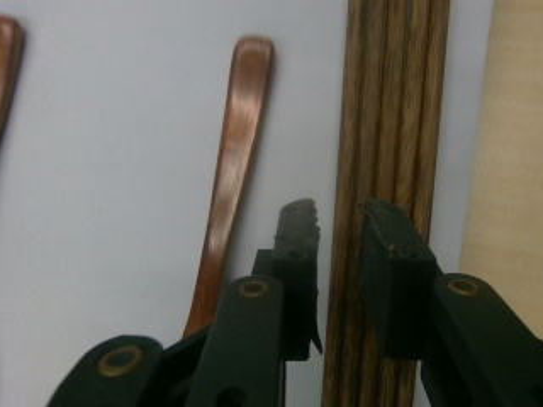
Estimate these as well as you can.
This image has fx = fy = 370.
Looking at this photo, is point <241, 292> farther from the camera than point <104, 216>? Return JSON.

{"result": false}

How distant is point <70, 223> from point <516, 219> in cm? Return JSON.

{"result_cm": 17.5}

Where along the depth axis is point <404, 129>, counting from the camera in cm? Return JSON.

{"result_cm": 12.3}

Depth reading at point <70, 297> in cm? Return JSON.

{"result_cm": 14.9}

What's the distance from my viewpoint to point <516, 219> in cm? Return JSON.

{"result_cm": 13.6}

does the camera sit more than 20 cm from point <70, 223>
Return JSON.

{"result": false}

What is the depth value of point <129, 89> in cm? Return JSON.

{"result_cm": 15.3}

